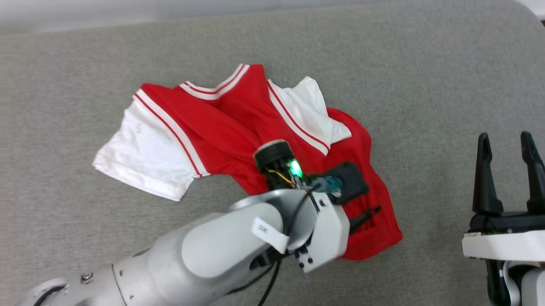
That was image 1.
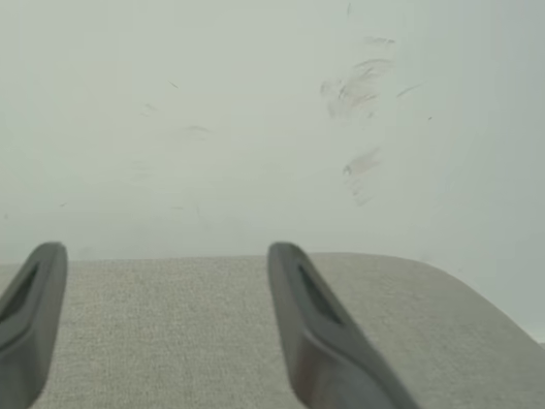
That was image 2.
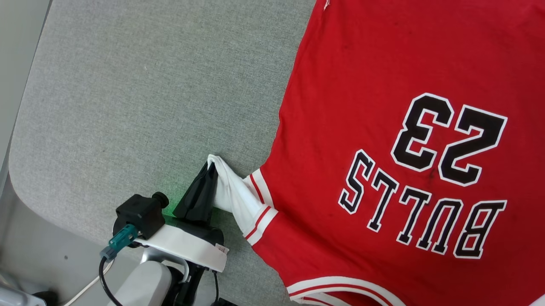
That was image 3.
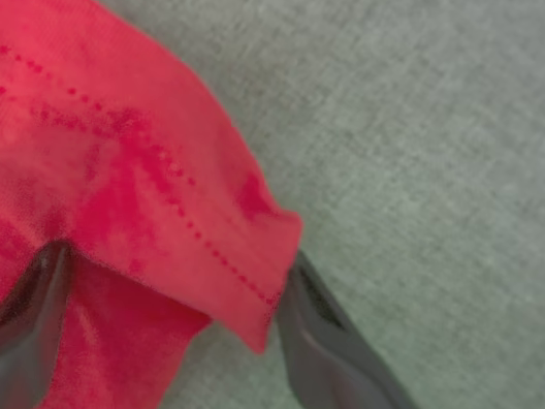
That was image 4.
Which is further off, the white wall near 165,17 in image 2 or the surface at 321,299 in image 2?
the white wall near 165,17 in image 2
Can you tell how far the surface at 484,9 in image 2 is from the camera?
62.3 centimeters
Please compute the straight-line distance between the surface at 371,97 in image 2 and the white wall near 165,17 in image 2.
25.4 centimeters
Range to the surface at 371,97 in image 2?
62.8 centimeters
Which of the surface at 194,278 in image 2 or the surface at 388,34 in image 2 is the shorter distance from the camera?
the surface at 194,278 in image 2
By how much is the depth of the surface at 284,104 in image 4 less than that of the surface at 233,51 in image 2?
47.8 centimeters
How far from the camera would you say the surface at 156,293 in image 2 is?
37.5 centimeters
